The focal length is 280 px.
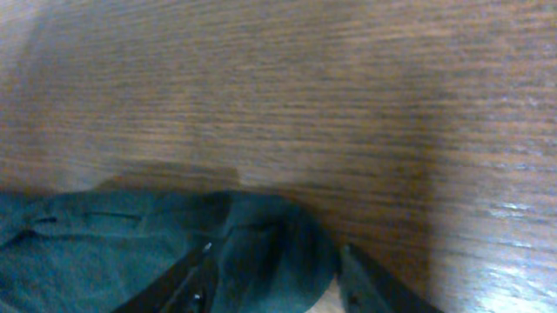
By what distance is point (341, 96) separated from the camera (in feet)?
0.323

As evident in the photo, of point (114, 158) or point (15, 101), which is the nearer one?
point (114, 158)

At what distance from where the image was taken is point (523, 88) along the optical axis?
3.06 inches

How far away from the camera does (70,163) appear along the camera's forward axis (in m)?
0.162

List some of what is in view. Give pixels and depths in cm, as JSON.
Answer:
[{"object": "t-shirt", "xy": [131, 235], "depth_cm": 13.6}]

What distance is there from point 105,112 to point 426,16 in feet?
0.498

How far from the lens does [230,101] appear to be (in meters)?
0.117

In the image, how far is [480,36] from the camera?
8.2cm

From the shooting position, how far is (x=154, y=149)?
5.31 inches

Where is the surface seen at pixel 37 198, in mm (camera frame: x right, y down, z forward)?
(-148, 27, 174)

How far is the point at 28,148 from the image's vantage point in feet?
0.591

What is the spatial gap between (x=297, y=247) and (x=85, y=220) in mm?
116

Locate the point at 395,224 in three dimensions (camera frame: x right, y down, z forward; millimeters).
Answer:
(39, 23, 92)

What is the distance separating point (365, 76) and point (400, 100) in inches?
0.55

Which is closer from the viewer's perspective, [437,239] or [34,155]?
[437,239]

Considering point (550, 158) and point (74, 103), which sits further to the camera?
point (74, 103)

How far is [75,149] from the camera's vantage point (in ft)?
0.526

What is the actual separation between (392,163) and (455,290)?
43 millimetres
